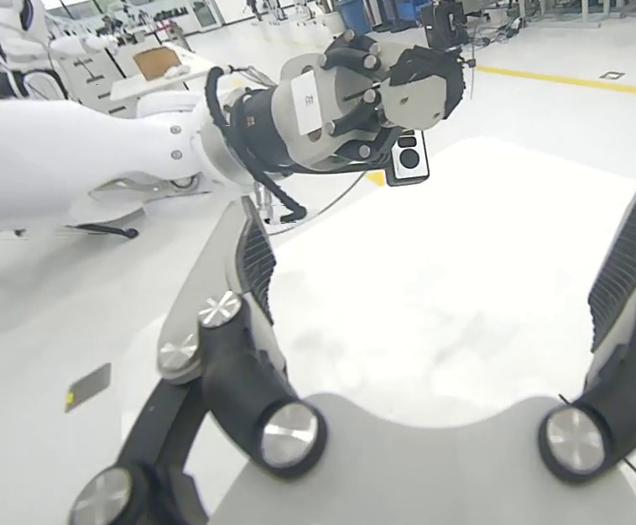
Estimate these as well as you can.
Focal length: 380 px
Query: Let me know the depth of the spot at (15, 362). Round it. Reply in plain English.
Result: 2.0 m or so.
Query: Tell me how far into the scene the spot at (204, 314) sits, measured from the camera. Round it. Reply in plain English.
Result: That's 0.1 m.
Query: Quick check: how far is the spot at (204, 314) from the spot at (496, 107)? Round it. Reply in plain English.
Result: The distance is about 2.5 m.
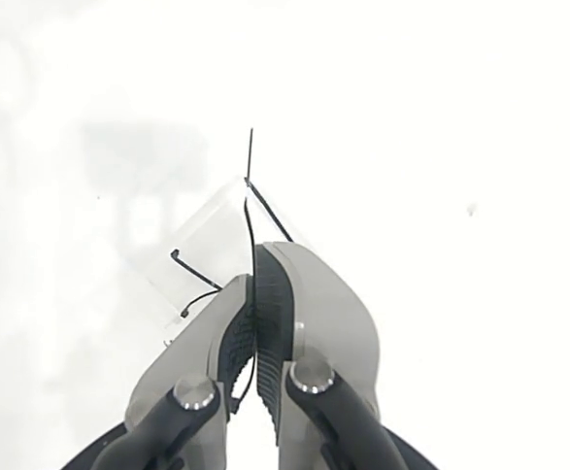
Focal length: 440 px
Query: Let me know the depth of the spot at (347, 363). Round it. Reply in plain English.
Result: 0.1 m or so.
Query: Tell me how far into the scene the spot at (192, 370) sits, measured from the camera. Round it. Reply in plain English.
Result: That's 0.1 m.
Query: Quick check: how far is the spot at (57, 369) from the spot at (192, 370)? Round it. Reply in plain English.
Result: The distance is about 0.2 m.
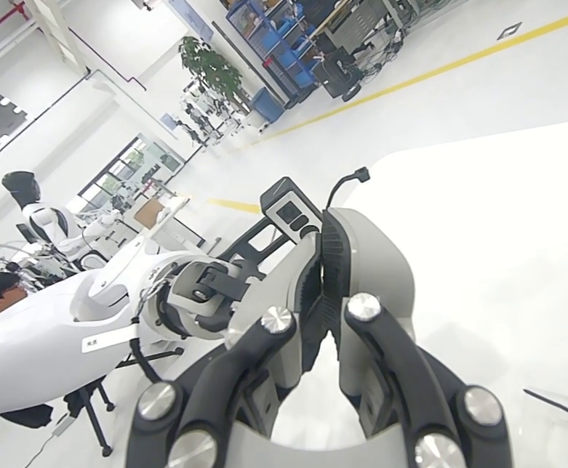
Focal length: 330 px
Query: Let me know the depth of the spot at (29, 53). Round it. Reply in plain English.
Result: 5.5 m or so.
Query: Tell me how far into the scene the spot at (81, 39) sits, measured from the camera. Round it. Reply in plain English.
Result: That's 5.6 m.
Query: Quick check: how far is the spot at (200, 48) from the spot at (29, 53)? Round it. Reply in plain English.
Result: The distance is about 2.6 m.
